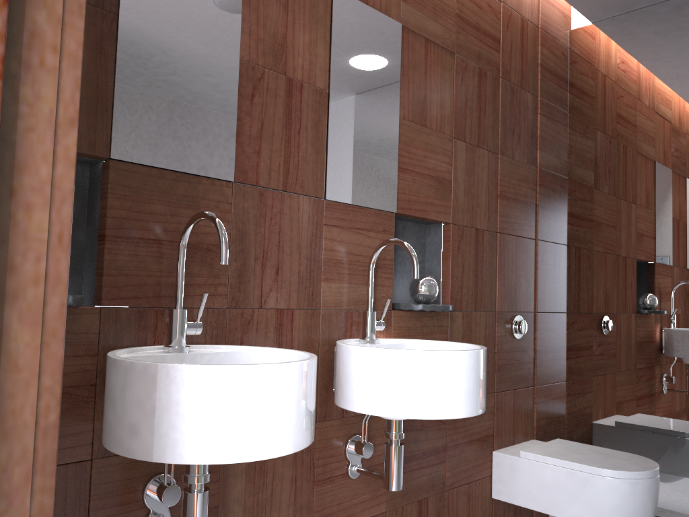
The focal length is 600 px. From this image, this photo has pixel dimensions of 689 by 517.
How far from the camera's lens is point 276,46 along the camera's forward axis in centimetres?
162

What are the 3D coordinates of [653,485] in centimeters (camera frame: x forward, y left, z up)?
(203, -105, -77)

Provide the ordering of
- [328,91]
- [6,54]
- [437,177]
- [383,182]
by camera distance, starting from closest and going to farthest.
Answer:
1. [6,54]
2. [328,91]
3. [383,182]
4. [437,177]

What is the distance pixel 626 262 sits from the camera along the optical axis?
2624 mm

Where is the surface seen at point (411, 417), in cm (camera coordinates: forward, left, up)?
(145, -16, -39)

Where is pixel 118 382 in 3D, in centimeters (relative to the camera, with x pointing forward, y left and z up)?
(106, 40, -22)

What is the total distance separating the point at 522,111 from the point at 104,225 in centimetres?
189

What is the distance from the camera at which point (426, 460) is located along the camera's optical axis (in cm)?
204

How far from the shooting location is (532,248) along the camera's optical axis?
259 cm

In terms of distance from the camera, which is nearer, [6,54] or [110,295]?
[6,54]

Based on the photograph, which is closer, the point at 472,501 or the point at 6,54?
the point at 6,54

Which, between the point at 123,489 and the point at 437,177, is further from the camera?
the point at 437,177

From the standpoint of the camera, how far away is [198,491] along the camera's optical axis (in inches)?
48.1

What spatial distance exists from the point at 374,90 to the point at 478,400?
99 centimetres

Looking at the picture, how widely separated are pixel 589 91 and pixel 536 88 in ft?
1.09

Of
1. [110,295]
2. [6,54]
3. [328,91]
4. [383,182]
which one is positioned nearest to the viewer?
[6,54]

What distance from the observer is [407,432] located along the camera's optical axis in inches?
77.5

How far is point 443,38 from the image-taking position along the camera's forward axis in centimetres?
216

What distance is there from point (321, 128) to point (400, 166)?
1.19 ft

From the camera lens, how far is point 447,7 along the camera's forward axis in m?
2.18

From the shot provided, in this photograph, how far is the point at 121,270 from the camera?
1.30 meters

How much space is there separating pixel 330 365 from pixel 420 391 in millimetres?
359

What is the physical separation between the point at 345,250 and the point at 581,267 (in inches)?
57.9
